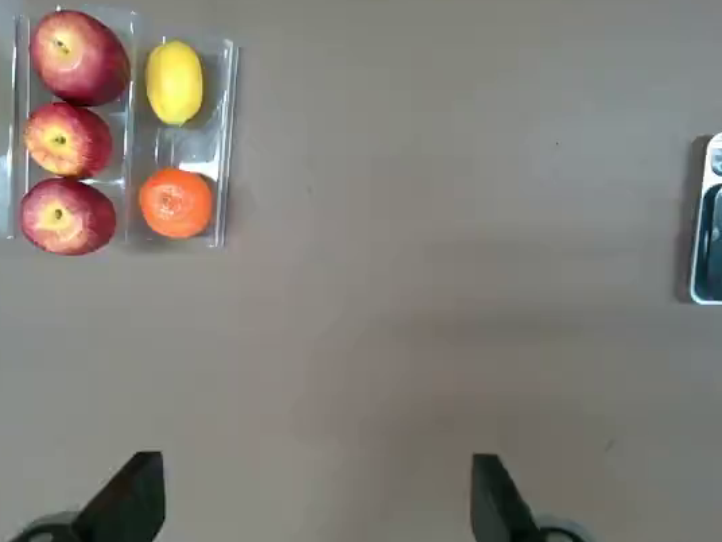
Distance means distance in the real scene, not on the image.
Could you work out the distance between pixel <410, 233> and pixel <715, 368>?
Answer:
43.6 cm
Could you work out the distance between pixel <521, 7> and pixel <322, 527>?
Answer:
69.3 cm
Could you work out the distance between pixel <80, 291> and pixel <672, 500>?
Answer:
82.3 cm
how far away is pixel <322, 527> from the camera in this shot
Answer:
68.7 cm
Would pixel <672, 500> be more than 100 cm from the camera in this shot?
Answer:
No
Camera-to-pixel <715, 368> range?
Answer:
67.6 cm
